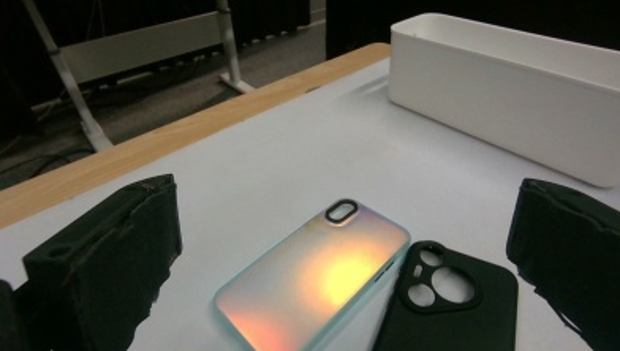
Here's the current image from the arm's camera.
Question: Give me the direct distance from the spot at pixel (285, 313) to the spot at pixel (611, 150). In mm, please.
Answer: 305 mm

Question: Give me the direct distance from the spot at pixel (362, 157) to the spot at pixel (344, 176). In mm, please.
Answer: 38 mm

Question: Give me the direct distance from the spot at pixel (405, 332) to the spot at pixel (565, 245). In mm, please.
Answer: 156 mm

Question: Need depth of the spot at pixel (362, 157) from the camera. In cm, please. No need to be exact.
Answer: 36 cm

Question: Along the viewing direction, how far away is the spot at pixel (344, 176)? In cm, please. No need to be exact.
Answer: 34 cm

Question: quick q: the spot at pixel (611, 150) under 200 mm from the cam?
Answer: no

